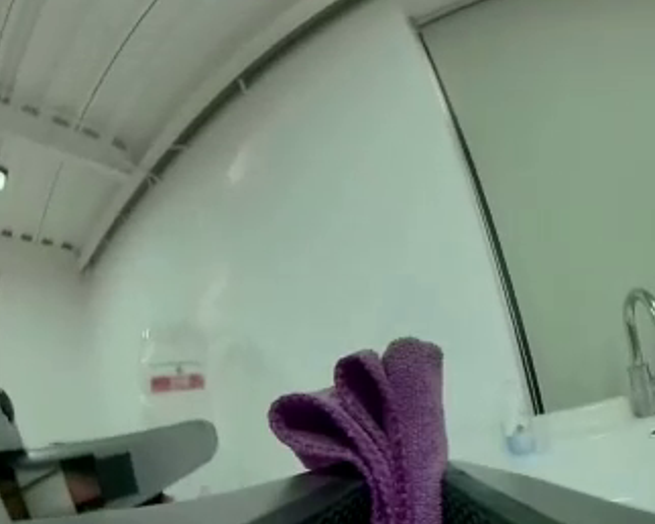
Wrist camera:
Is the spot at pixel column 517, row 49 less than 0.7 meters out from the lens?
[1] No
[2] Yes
[1] No

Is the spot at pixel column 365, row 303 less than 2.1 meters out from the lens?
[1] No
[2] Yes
[2] Yes

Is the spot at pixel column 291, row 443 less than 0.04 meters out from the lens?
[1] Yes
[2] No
[2] No

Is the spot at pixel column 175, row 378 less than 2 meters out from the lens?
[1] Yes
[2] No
[1] Yes

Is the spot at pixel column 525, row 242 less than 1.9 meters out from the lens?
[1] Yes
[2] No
[1] Yes

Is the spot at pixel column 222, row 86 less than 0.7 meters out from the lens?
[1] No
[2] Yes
[1] No

